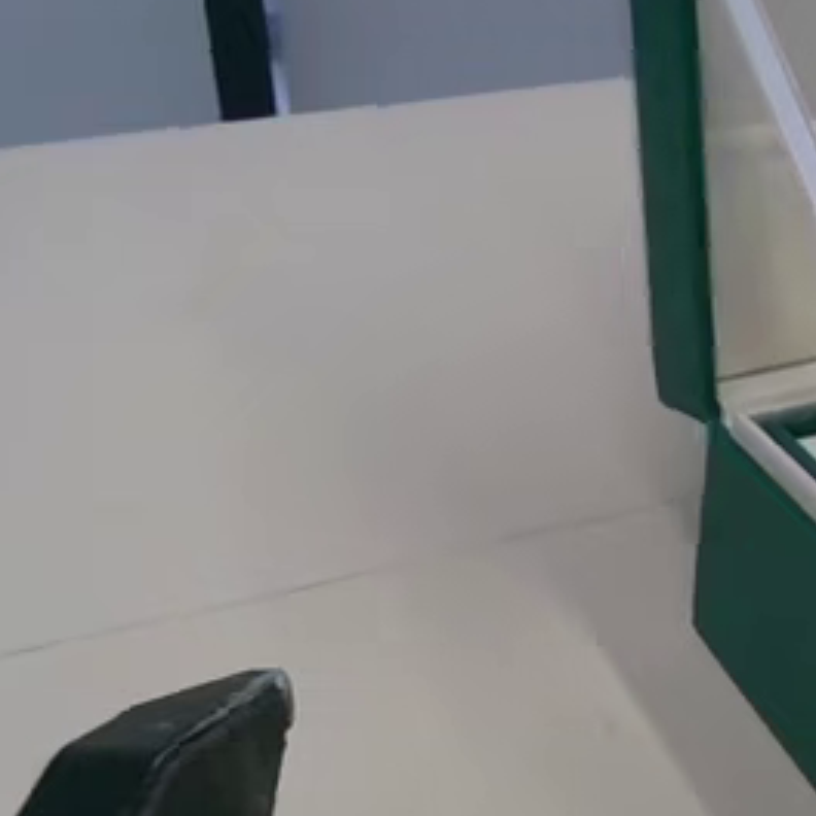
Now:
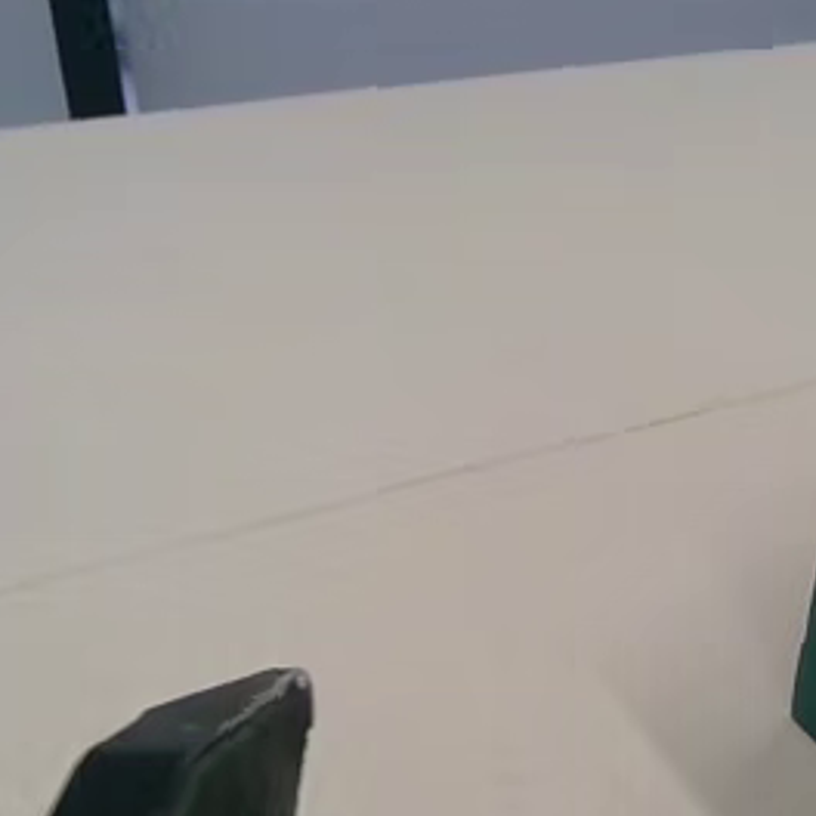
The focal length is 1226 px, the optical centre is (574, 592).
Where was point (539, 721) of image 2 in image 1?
[481, 633]
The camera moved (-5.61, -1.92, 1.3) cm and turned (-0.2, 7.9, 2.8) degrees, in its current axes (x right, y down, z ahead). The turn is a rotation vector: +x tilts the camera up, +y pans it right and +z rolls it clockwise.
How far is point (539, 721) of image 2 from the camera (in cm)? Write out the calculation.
Same point in image 1: (481, 633)
Lens distortion: small
Without the rotation = (481, 633) rotated by (0.2, -7.9, -2.8) degrees = (310, 638)
Disparity in x = 310 - 539 = -229 px
Pixels from centre = 310 - 574 = -264 px
Depth = (focal length × move right - pixels from centre × move ahead) / disparity = (1226 × (-5.61) - (-264) × 1.3) / (-229) = (-6877.86 - (-343.2)) / (-229) = -6534.66 / (-229) = 28.5 cm
